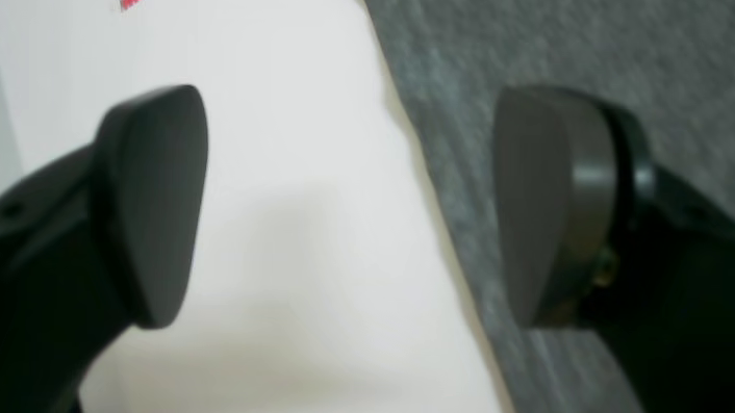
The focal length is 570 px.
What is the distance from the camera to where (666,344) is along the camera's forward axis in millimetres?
77

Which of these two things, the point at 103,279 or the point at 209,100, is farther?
the point at 209,100

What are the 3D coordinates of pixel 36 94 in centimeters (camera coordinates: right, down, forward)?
(-23.9, -8.2, 40.1)

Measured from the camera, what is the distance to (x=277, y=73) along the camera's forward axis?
0.895 ft

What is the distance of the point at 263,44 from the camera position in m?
0.274

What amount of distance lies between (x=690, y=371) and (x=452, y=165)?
6.33 inches

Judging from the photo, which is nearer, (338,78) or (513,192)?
(513,192)

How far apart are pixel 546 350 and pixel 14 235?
19.2 cm

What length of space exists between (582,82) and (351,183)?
0.353 feet

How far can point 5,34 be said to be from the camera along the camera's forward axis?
1.362 ft

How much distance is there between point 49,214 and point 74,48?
34.5 centimetres

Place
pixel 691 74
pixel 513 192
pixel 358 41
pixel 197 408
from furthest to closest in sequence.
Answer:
pixel 197 408
pixel 358 41
pixel 691 74
pixel 513 192

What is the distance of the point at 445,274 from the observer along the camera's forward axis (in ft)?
0.780

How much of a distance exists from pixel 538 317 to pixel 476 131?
0.471ft

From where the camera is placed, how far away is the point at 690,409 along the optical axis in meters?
0.075

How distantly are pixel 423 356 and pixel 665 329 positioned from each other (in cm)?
18.0

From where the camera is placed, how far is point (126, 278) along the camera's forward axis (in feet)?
0.283

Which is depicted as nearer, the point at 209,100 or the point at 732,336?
the point at 732,336

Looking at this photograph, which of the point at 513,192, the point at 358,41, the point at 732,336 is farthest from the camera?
the point at 358,41

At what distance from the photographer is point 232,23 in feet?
0.930

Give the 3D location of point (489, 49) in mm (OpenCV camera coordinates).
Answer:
(48, -62, 217)

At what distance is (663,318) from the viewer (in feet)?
0.253

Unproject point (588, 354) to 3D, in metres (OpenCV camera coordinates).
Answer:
(0.080, 0.053, 0.211)
